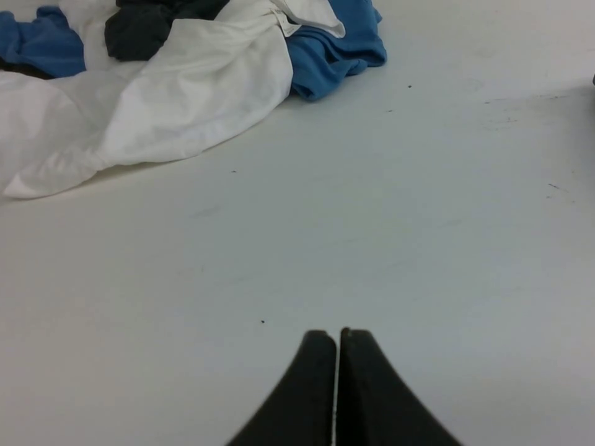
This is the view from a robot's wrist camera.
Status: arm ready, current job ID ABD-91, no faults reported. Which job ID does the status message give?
ABD-91
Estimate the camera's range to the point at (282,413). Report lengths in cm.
8.2 centimetres.
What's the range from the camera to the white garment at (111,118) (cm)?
41.7 centimetres.
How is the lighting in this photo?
The lighting is soft and fairly dim, with gentle shadows.
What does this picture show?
It shows a gripper's dark tips over a light surface with a pile of crumpled cloth items on it.
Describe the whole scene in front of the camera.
A pale, mostly bare surface with a few small marks fills most of the view. A crumpled pile of white, blue and black fabric lies in the upper left. Dark gripper tips show at the bottom, and part of a dark object is cut off at the right edge.
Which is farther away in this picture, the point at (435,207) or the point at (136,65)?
The point at (136,65).
